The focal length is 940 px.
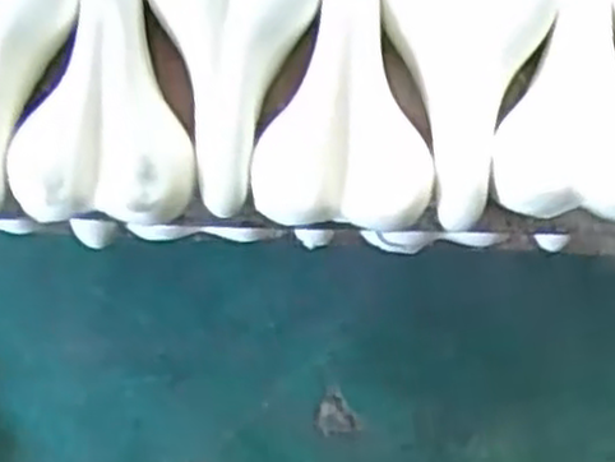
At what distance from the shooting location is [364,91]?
861 mm

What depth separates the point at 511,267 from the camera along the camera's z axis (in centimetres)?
114.7

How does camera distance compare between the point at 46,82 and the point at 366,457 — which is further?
the point at 366,457

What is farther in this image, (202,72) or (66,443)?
(66,443)

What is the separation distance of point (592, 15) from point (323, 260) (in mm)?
426

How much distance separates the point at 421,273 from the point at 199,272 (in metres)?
0.27

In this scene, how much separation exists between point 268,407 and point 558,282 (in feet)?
1.27

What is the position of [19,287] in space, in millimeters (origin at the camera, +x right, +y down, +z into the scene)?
(-351, 70, 1158)

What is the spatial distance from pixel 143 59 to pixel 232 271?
1.159 feet

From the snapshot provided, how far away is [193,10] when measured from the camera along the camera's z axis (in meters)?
0.87

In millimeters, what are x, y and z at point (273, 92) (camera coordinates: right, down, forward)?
(-32, -130, 898)

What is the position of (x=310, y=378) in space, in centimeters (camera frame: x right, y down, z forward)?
(0.4, 18.2, 115.4)

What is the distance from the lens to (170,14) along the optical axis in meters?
0.88

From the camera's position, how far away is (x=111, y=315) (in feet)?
3.78

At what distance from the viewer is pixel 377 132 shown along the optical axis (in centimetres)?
86.3

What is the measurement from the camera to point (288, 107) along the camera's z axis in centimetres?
87.3

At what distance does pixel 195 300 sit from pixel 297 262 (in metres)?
0.13

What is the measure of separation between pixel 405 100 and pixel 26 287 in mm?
542

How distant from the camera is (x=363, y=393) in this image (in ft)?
3.77

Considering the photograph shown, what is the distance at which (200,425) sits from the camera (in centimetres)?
114.4
